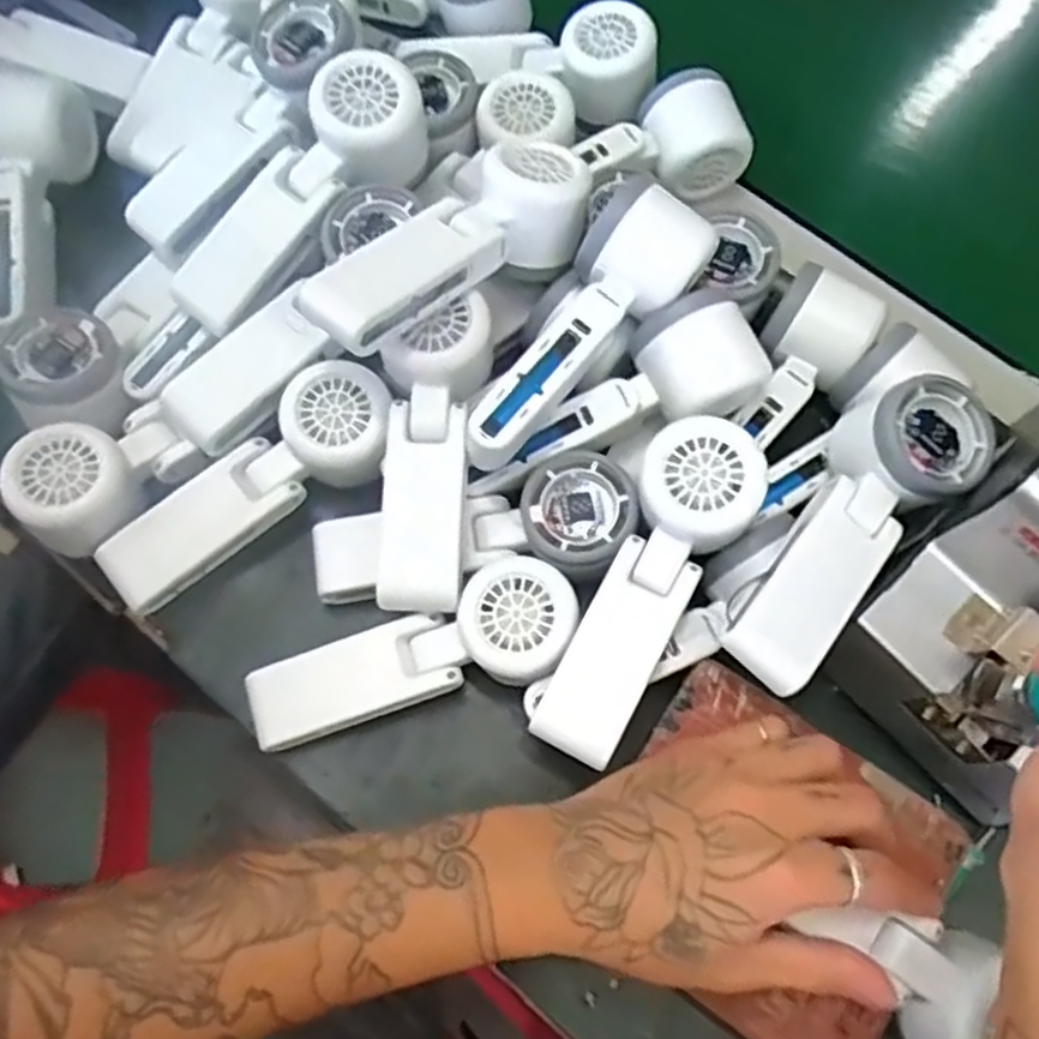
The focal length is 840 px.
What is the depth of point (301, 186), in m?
0.427
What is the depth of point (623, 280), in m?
0.384
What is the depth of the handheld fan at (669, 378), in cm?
43.3
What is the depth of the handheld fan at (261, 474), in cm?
43.4
